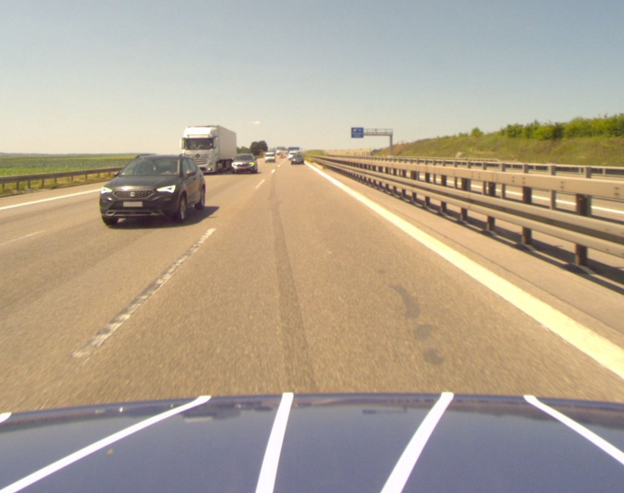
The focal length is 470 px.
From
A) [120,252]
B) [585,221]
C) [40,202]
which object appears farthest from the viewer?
[40,202]

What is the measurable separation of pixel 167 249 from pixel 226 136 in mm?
34417

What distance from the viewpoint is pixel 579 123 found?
54.5m

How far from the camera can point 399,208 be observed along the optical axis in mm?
13440

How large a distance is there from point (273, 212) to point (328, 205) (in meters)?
2.05

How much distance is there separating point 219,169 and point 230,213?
24.9 metres

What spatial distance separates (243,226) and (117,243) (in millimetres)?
2844

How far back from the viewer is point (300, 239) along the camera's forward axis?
914 cm

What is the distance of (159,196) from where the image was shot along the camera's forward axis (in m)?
10.1

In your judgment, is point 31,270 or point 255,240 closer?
point 31,270

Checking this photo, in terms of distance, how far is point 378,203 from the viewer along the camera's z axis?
14981 millimetres

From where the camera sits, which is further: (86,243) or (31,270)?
(86,243)

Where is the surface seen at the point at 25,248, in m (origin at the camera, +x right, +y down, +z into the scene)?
(-5.46, 0.02, 8.81)

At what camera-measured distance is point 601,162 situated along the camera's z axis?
4382 cm

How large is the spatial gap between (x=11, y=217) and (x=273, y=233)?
8588 millimetres

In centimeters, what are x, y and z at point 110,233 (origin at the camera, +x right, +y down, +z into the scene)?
(-447, -31, 1028)

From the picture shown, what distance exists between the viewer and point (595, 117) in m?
51.6

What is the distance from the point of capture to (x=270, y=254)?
7944 mm

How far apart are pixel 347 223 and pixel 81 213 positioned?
27.3 feet

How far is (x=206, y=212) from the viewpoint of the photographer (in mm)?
13677

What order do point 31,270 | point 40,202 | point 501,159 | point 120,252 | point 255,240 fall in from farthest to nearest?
point 501,159
point 40,202
point 255,240
point 120,252
point 31,270

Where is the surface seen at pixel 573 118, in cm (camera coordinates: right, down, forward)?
(3379, -1673, 6119)

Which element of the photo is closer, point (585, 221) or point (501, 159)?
point (585, 221)
